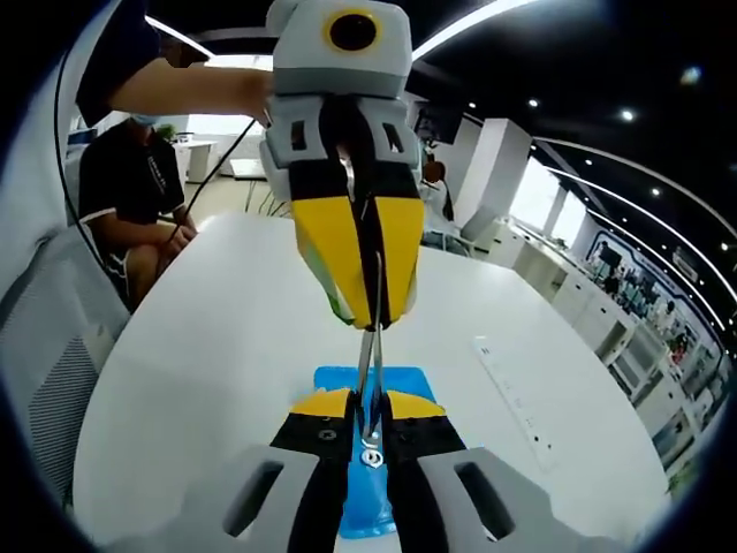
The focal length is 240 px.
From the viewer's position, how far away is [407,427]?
7.5 centimetres

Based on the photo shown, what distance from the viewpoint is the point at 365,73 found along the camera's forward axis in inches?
3.84

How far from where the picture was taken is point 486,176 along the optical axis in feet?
11.576

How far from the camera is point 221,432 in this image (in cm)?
17.1

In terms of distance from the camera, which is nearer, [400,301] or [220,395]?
[400,301]

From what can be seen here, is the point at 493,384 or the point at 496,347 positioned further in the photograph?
the point at 496,347

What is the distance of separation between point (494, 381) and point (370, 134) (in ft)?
1.316

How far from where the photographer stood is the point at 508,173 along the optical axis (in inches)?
136.69

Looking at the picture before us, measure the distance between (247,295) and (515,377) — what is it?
0.490 m

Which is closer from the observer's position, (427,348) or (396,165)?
(396,165)

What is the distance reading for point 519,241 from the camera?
8.591 ft

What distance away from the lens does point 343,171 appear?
0.092 metres

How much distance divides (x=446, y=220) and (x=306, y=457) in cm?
223.9

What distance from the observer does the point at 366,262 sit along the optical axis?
0.293 ft

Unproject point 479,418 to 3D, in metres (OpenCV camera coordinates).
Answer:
(0.153, 0.191, 0.274)

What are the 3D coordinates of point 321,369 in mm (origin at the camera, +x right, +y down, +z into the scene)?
(-47, 86, 224)

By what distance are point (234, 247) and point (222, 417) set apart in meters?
0.375
